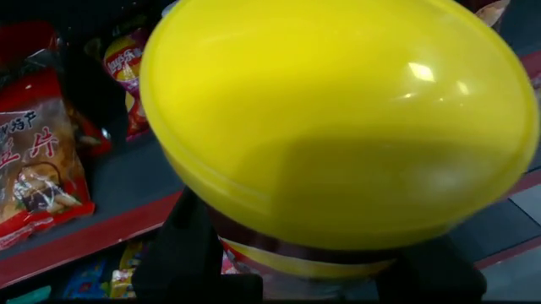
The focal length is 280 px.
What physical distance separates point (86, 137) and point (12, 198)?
5.81 inches

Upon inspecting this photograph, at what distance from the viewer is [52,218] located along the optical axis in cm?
39.8

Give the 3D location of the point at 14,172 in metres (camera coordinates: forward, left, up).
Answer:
(0.400, 0.378, -0.023)

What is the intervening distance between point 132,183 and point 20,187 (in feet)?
0.490

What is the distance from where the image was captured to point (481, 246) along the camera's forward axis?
0.992 metres

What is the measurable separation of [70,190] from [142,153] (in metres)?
0.118

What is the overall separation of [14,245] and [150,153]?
0.745 ft

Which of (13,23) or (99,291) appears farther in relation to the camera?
(99,291)

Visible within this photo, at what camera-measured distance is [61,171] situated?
412 mm

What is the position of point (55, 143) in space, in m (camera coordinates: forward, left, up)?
(0.425, 0.339, 0.022)

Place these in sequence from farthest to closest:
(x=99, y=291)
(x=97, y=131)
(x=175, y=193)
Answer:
(x=99, y=291)
(x=97, y=131)
(x=175, y=193)

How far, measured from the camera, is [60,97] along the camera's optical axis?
0.462 metres

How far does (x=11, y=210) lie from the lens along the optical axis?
39.6 cm

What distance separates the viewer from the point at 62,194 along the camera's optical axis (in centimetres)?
39.7

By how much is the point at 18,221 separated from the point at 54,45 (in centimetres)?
30.9

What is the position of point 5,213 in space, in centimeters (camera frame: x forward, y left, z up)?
(39.7, 38.8, -8.1)

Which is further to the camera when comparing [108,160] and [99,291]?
[99,291]

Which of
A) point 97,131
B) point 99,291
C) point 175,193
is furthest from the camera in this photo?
point 99,291

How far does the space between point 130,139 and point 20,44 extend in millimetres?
236

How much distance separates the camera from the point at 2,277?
39.9cm

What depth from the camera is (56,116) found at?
1.463 ft

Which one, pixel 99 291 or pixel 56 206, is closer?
pixel 56 206

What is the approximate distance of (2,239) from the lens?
400mm
